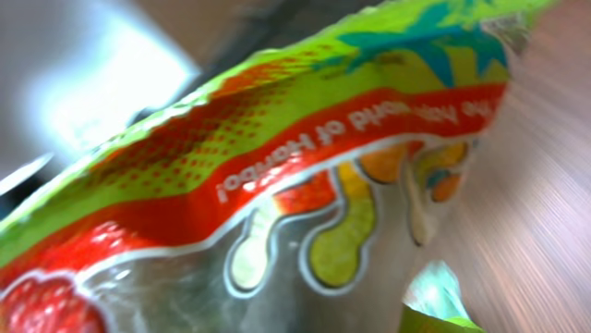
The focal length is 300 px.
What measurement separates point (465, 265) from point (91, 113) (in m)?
1.14

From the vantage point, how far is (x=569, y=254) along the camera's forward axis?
22.7cm

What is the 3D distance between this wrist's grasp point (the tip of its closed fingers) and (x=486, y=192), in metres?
0.29

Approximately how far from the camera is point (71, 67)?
3.117 feet

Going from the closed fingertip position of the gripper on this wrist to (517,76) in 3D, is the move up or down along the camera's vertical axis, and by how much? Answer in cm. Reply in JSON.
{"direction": "up", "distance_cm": 14.2}

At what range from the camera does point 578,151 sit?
26.3cm

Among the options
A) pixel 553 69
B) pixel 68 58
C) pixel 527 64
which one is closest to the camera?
pixel 553 69

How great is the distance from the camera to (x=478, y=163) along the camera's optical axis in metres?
0.33

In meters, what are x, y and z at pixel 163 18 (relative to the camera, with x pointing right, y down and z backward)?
(-0.324, -0.370, -0.747)

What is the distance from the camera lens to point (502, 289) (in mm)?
245

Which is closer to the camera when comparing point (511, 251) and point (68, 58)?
point (511, 251)

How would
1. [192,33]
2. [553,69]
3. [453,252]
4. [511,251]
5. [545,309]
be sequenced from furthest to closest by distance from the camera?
[192,33] > [553,69] > [453,252] > [511,251] > [545,309]

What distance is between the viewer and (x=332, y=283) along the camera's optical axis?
6.3cm

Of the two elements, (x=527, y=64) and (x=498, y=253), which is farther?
(x=527, y=64)

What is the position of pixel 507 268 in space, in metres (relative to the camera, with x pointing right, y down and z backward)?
(0.182, 0.087, -0.251)

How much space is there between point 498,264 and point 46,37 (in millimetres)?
1235

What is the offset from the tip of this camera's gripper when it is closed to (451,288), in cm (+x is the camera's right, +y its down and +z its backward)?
(13.5, 6.9, -15.7)

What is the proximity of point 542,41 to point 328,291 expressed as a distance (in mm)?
453

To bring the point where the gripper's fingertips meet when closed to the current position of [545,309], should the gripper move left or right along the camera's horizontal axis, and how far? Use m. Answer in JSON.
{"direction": "right", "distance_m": 0.187}

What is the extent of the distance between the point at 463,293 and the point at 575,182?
0.13 m

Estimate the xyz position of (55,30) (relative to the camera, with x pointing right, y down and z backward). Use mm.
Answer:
(-725, -414, -908)

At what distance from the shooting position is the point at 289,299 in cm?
6.2

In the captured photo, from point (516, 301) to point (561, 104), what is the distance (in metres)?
0.20

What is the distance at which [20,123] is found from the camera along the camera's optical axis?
96.9 centimetres

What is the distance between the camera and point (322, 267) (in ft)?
0.21

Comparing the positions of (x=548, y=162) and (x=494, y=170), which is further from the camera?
(x=494, y=170)

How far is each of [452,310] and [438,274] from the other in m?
0.03
